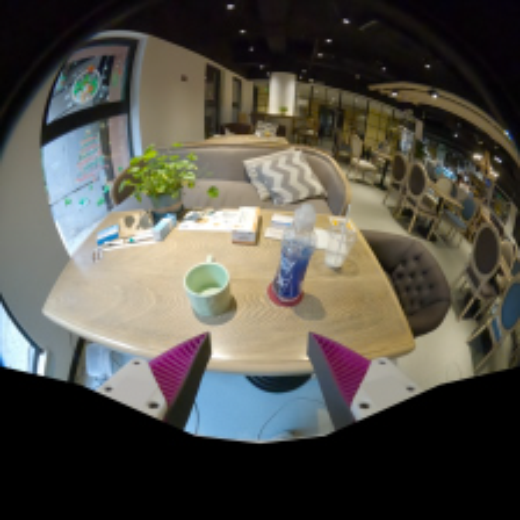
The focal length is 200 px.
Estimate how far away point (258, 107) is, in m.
4.99
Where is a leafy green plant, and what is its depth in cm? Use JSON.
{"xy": [154, 175], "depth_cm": 60.8}
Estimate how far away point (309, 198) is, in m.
1.41
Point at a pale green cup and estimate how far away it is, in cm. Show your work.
Position in the image: (207, 286)
Edges: (197, 265), (221, 313)
Span in pixels = √((221 - 197)² + (313 - 265)²) = 54 px
True span ≈ 12.2 cm
Depth = focal length × true span / span in pixels = 200 × 12.2 / 54 = 45.2 cm
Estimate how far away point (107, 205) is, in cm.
136.7
